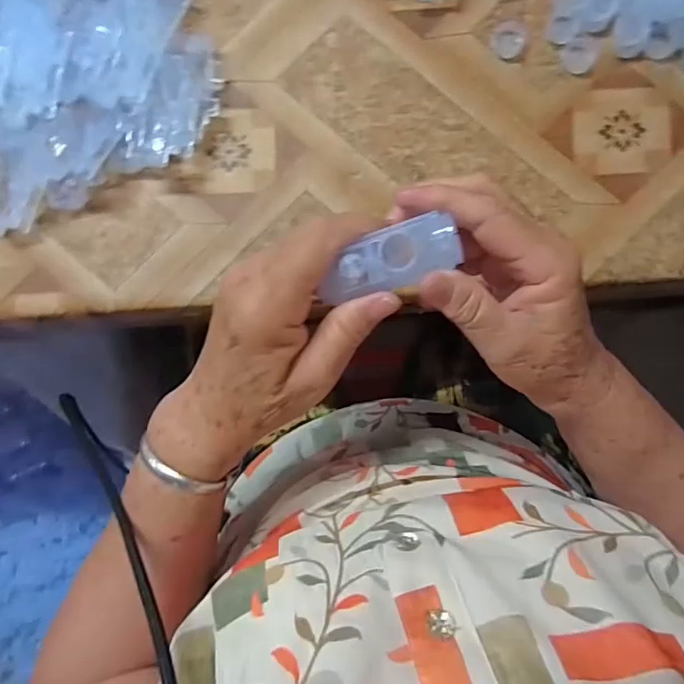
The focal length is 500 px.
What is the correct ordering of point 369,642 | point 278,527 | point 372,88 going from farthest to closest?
point 372,88 > point 278,527 > point 369,642

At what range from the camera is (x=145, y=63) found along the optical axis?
1.018 ft

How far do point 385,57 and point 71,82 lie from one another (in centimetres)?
20.4

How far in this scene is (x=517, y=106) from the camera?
34.0 centimetres

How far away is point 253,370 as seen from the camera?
23.0 centimetres

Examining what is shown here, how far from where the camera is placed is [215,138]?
342mm

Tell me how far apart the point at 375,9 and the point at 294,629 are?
1.234 feet

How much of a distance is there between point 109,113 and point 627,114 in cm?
34.4

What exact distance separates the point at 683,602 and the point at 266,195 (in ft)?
1.053

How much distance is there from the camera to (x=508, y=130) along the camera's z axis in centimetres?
34.0

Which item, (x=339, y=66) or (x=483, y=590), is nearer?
(x=483, y=590)

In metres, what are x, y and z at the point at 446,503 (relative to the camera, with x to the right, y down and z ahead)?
(0.056, 0.086, 0.265)

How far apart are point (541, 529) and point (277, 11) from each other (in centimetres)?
36.3

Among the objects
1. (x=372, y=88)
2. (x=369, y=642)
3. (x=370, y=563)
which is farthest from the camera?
(x=372, y=88)

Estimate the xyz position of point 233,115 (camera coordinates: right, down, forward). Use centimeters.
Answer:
(-7.5, -15.6, 34.2)

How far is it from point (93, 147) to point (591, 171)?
33.2 cm

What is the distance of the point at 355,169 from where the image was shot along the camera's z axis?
339mm

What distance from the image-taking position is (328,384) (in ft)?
0.794

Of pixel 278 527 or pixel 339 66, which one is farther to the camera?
pixel 339 66

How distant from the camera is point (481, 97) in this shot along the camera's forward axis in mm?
340

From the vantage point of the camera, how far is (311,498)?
0.322m

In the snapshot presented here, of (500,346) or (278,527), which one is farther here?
(278,527)

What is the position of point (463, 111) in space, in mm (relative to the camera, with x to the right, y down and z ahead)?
(83, -157, 339)
